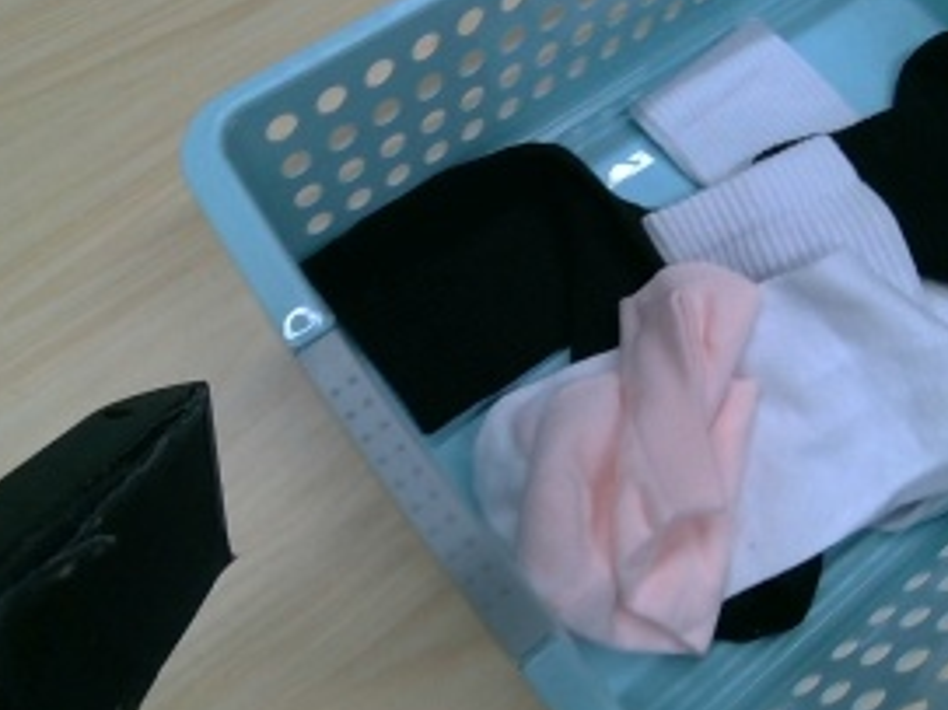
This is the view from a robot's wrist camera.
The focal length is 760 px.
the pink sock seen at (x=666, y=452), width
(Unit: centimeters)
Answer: ~6.4 centimeters
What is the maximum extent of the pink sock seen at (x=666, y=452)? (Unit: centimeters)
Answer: ~11.1 centimeters
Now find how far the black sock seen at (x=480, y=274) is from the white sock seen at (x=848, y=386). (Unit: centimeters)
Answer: ~12.0 centimeters
